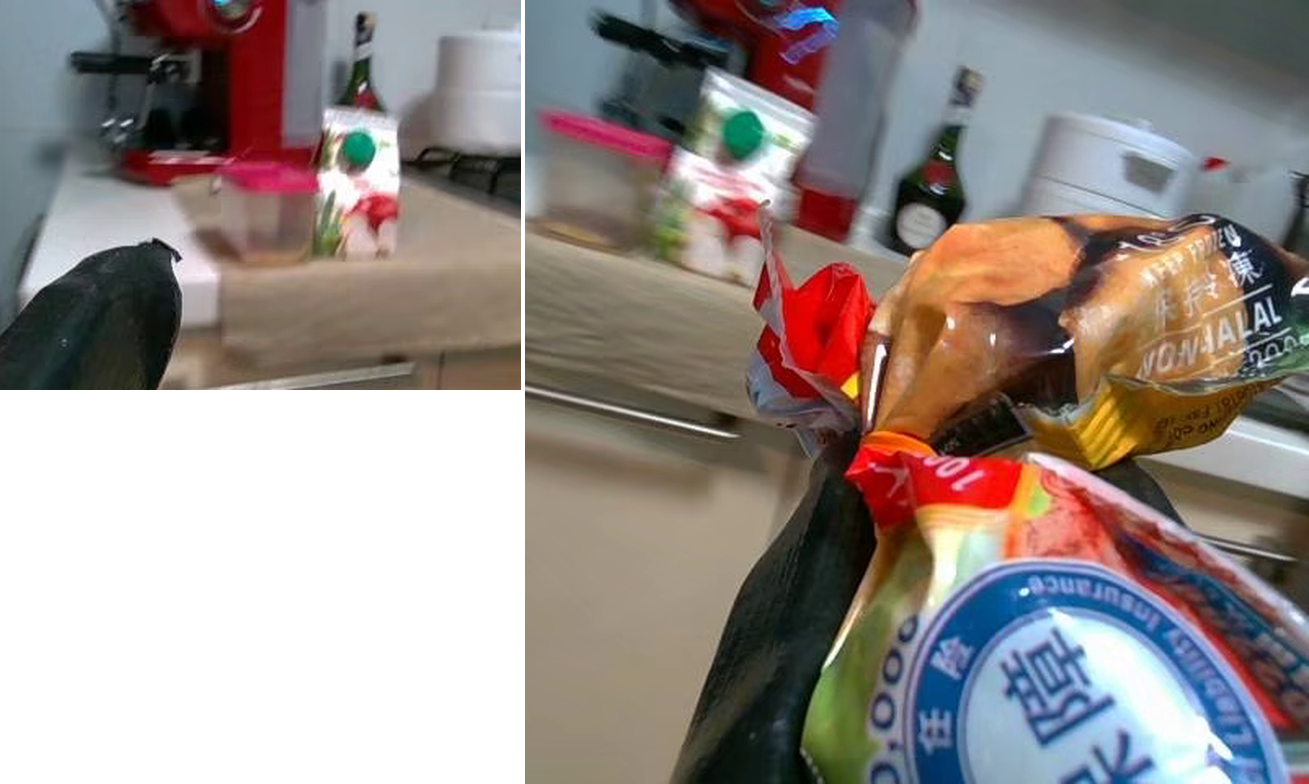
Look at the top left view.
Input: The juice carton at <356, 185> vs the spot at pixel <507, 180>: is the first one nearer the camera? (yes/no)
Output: yes
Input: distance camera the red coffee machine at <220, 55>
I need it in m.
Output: 0.818
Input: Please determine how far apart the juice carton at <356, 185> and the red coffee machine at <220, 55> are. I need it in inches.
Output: 14.7
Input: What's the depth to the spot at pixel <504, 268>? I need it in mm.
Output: 525
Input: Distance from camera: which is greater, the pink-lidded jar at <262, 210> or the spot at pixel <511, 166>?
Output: spot at pixel <511, 166>
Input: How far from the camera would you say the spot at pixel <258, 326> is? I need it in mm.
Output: 472
